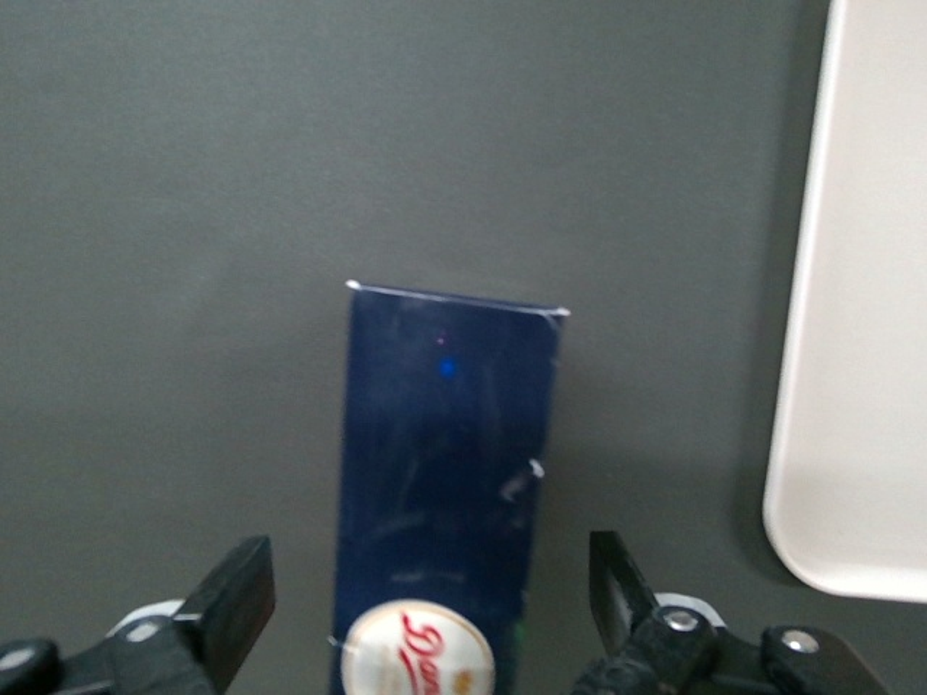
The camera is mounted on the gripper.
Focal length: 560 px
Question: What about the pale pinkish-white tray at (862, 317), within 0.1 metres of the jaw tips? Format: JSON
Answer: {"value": false}

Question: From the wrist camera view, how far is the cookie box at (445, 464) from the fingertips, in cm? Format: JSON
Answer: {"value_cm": 2.8}

